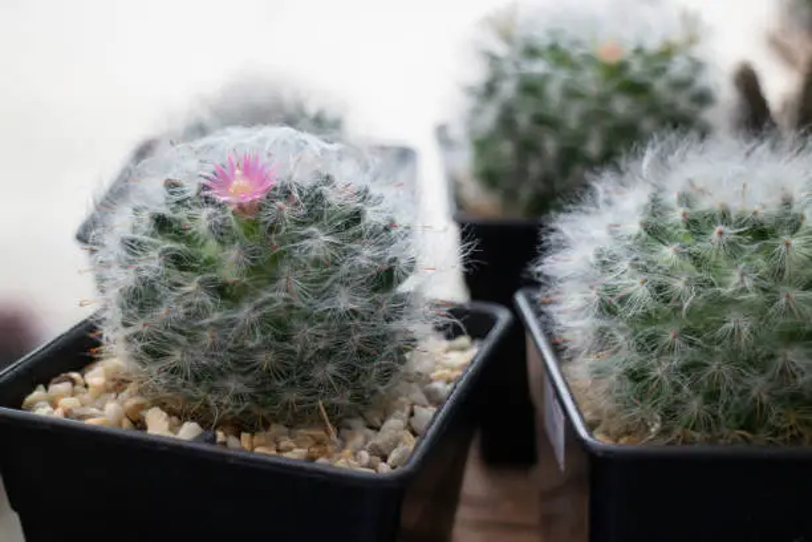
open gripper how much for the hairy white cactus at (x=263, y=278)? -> 2.2 in
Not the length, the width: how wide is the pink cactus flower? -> 0.5 in
